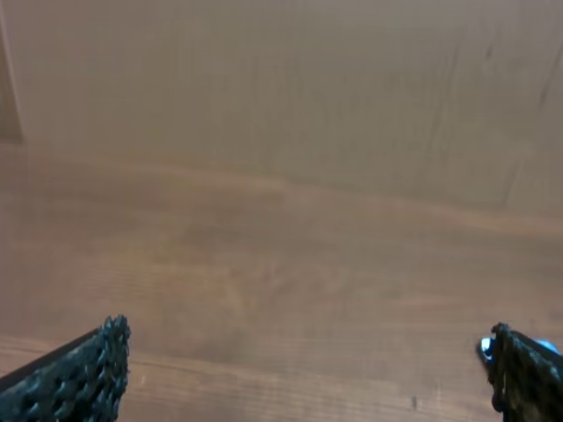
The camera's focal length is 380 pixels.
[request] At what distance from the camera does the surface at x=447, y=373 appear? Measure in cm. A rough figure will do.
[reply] Looks like 32 cm.
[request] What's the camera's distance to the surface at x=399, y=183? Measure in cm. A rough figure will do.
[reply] Close to 61 cm.
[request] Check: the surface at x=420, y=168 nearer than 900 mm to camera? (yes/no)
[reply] yes
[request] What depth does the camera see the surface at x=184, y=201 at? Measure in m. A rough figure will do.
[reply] The depth is 0.55 m.
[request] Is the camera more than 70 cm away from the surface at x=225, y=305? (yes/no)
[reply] no
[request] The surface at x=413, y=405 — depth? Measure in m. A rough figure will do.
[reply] 0.29 m or so.
